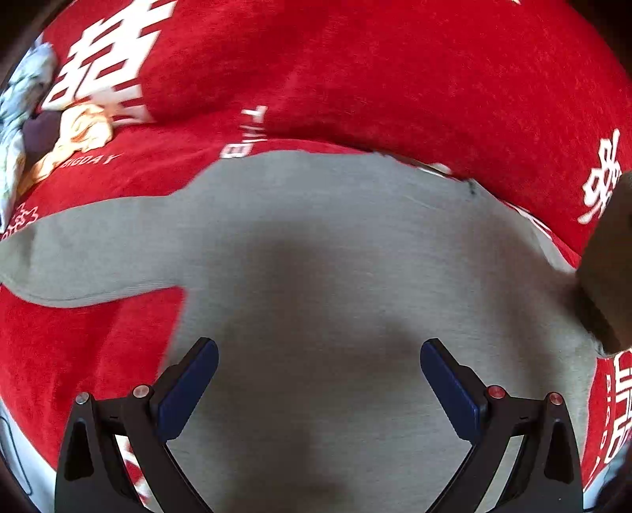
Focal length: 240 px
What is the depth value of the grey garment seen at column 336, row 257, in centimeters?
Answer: Approximately 16.6 centimeters.
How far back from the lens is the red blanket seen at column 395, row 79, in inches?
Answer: Roughly 7.5 inches.
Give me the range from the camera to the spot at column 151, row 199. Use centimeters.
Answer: Around 20.1 centimeters.
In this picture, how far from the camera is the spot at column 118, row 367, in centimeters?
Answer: Estimated at 10.9 centimeters.
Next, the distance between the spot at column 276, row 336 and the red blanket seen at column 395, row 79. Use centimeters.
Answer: I'd say 26.9 centimeters.
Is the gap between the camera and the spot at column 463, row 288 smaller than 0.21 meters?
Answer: Yes.
